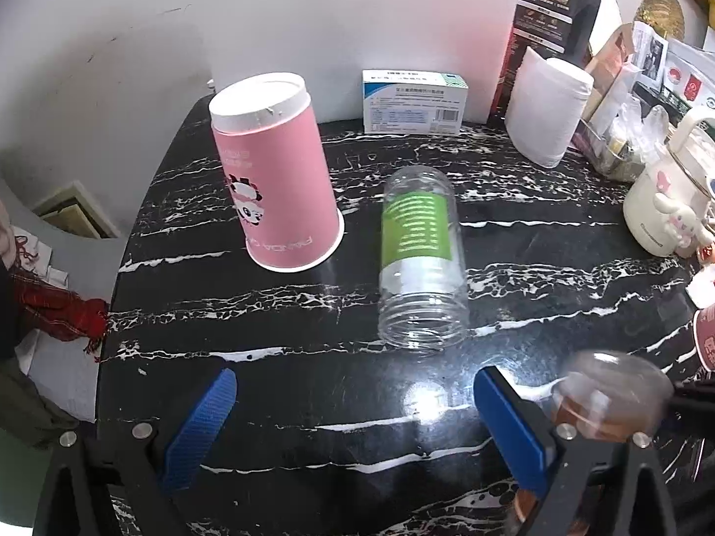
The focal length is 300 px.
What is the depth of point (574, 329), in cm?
20.8
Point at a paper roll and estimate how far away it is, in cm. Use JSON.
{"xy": [549, 108], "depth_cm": 25.4}
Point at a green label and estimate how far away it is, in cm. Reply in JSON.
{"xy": [415, 228], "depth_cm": 19.1}
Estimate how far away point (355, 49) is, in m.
0.274
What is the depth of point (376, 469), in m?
0.168
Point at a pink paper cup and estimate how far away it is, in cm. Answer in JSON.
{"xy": [277, 172], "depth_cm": 17.2}
